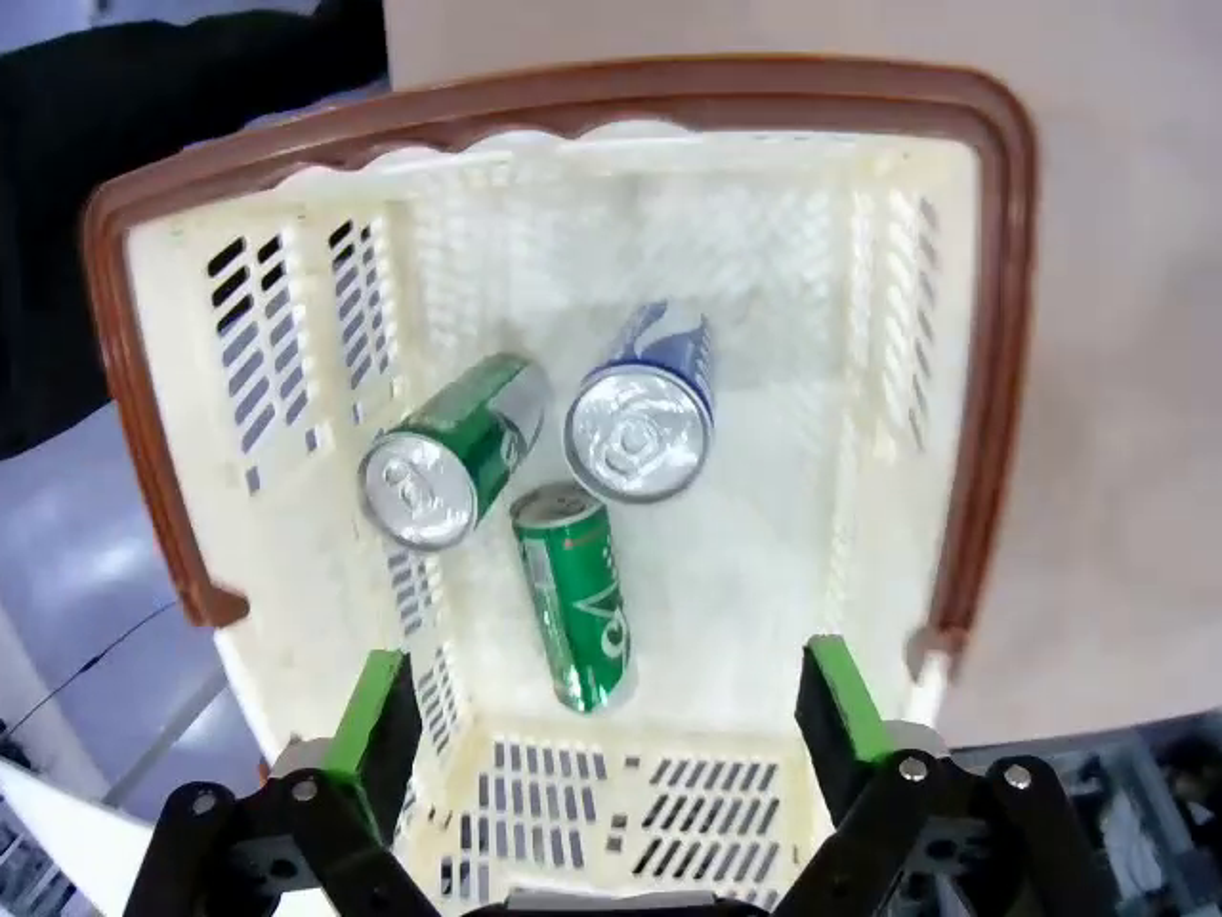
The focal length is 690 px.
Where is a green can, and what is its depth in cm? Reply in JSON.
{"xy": [562, 526], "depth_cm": 34.6}
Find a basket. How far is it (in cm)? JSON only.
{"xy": [298, 276], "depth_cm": 26.5}
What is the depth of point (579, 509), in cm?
35.5
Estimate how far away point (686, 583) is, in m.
0.403
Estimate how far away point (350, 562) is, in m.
0.311
